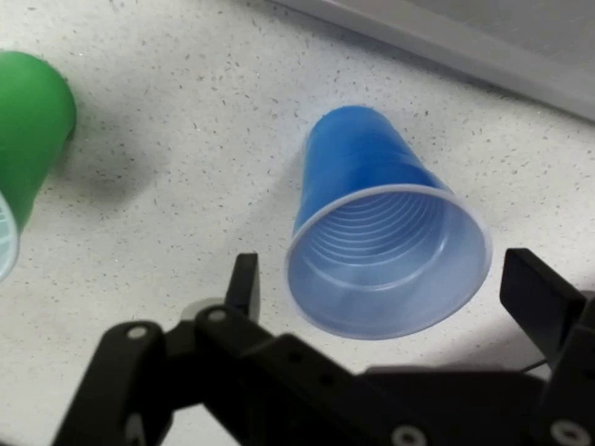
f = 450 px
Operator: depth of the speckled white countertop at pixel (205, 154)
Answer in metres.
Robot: 0.294 metres
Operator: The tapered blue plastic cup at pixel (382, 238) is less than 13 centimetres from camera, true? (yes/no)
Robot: No
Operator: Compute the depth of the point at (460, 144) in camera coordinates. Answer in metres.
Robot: 0.296 metres
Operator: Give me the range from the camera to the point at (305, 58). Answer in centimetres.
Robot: 25.9 centimetres
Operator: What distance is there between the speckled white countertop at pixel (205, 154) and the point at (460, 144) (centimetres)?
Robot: 16.6 centimetres
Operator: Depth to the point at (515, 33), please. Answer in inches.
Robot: 9.9 inches
